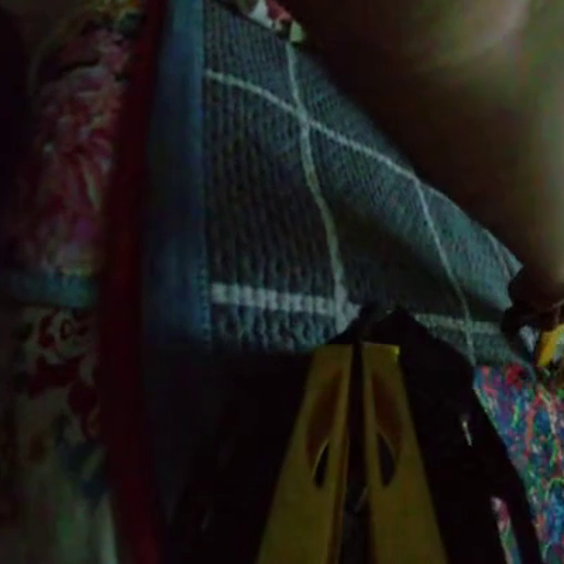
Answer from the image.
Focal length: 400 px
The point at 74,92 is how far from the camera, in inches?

around 11.8 inches

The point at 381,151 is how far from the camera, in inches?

around 20.5 inches

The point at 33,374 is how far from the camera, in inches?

around 8.1 inches

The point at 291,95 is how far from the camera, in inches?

around 17.8 inches

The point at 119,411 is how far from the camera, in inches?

around 8.2 inches

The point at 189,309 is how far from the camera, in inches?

around 9.9 inches

